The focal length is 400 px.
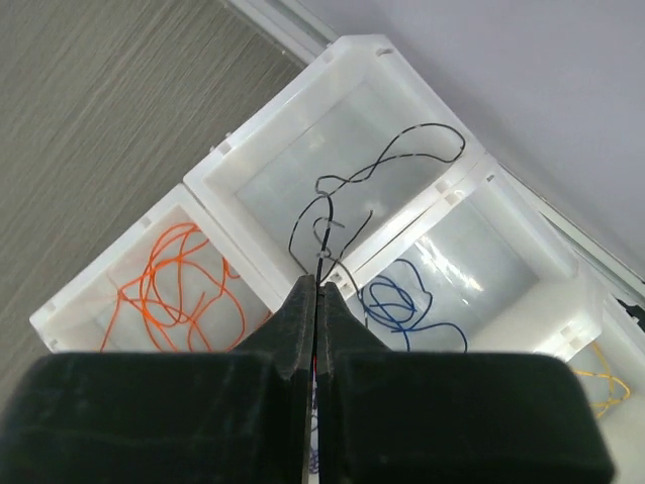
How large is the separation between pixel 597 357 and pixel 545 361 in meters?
0.36

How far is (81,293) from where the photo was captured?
26.9 cm

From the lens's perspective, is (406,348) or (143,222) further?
(406,348)

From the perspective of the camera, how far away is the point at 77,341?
309mm

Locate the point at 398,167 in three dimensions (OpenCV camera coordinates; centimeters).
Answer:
(6.3, -6.1, 32.5)

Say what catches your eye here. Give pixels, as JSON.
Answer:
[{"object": "black cable", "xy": [386, 159]}]

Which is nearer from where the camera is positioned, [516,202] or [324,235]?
[516,202]

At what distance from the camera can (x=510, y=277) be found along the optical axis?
32.1cm

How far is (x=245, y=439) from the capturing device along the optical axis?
0.03 metres

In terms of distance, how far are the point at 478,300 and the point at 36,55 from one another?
0.43 metres

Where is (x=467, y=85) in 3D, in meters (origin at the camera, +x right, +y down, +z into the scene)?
(0.109, -0.117, 0.294)

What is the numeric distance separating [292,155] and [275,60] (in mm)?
82

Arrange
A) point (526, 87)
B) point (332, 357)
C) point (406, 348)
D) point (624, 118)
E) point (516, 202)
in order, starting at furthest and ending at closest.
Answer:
point (406, 348)
point (516, 202)
point (526, 87)
point (624, 118)
point (332, 357)

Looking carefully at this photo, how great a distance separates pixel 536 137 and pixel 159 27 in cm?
32.2

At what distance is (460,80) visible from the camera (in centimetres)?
29.5

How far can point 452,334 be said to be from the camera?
324mm

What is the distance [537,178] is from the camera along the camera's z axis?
1.128ft

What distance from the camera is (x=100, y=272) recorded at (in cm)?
26.5
